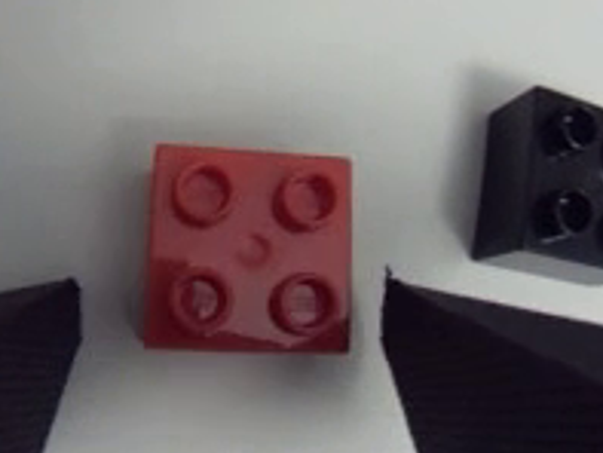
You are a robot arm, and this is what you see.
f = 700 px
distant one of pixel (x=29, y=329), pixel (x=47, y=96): pixel (x=47, y=96)
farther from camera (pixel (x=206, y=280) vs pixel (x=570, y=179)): pixel (x=570, y=179)
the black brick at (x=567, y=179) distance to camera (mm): 123
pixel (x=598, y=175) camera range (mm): 125
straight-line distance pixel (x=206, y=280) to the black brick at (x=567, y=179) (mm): 69
